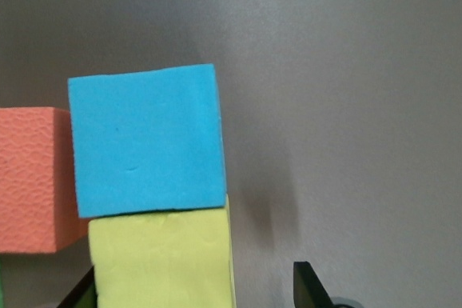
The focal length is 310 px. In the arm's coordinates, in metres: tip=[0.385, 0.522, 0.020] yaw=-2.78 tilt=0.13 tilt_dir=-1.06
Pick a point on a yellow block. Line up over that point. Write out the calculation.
Yellow block: pixel (161, 282)
Where the gripper would land: (203, 267)
Error right in the picture ≈ -0.013 m
Error up in the picture ≈ 0.007 m, after correcting for the viewing angle (in raw pixels, the point is below the landing spot)
Picture right, in the arm's axes = (cos(yaw), sin(yaw)) = (cos(-2.78), sin(-2.78)) = (-0.935, -0.354)
Picture up, in the arm's axes = (-sin(yaw), cos(yaw)) = (0.354, -0.935)
Move = error right × picture right + error up × picture up = -0.013 × (-0.935, -0.354) + 0.007 × (0.354, -0.935) = (0.015, -0.002) m
New position = tip + move = (0.385, 0.522) + (0.015, -0.002) = (0.400, 0.520) m
Distance to move = √(0.015² + (-0.002)²) = 0.015 m
Lined up before the move (within 0.02 m)? 0.015 < 0.02, so yes
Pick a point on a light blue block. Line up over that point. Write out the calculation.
Light blue block: pixel (148, 142)
Where the gripper would land: (203, 267)
Error right in the picture ≈ -0.018 m
Error up in the picture ≈ 0.065 m
Picture right, in the arm's axes = (cos(yaw), sin(yaw)) = (cos(-2.78), sin(-2.78)) = (-0.935, -0.354)
Picture up, in the arm's axes = (-sin(yaw), cos(yaw)) = (0.354, -0.935)
Move = error right × picture right + error up × picture up = -0.018 × (-0.935, -0.354) + 0.065 × (0.354, -0.935) = (0.040, -0.054) m
New position = tip + move = (0.385, 0.522) + (0.040, -0.054) = (0.425, 0.468) m
Distance to move = √(0.040² + (-0.054)²) = 0.067 m
Lined up before the move (within 0.02 m)? 0.067 ≥ 0.02, so no
